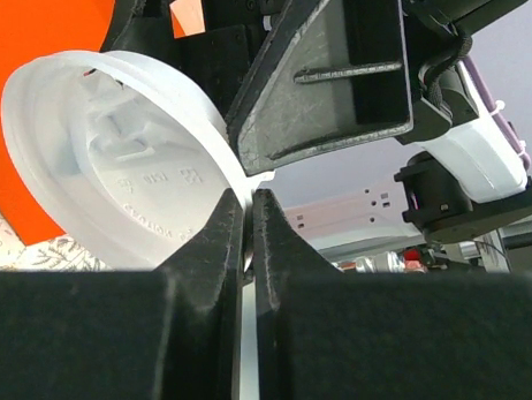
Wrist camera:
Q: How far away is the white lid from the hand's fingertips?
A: The gap between the jaw tips and the white lid is about 5.0 centimeters.
